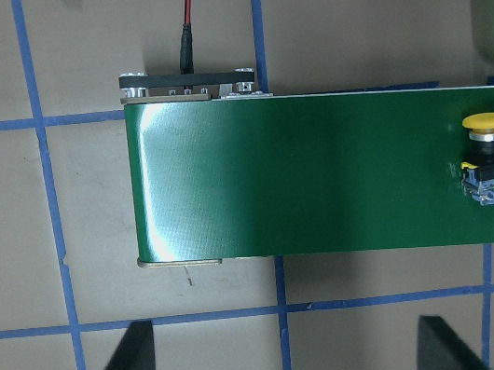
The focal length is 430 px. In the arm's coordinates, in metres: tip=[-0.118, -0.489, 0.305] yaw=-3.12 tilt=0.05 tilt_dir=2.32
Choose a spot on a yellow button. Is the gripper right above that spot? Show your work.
Yellow button: at (485, 120)
Going straight down, the gripper lands at: (254, 195)
Offset right in the image ≈ 0.203 m
Offset up in the image ≈ 0.067 m
Image right, in the arm's axes = (cos(yaw), sin(yaw)) = (cos(-3.12), sin(-3.12)) = (-1.000, -0.022)
Image up, in the arm's axes = (-sin(yaw), cos(yaw)) = (0.022, -1.000)
Move = offset right × image right + offset up × image up = 0.203 × (-1.000, -0.022) + 0.067 × (0.022, -1.000) = (-0.202, -0.071) m
Goal = tip + move = (-0.118, -0.489) + (-0.202, -0.071) = (-0.320, -0.560) m
Distance to move = √((-0.202)² + (-0.071)²) = 0.214 m
Lined up (within 0.02 m)? 0.214 ≥ 0.02, so no
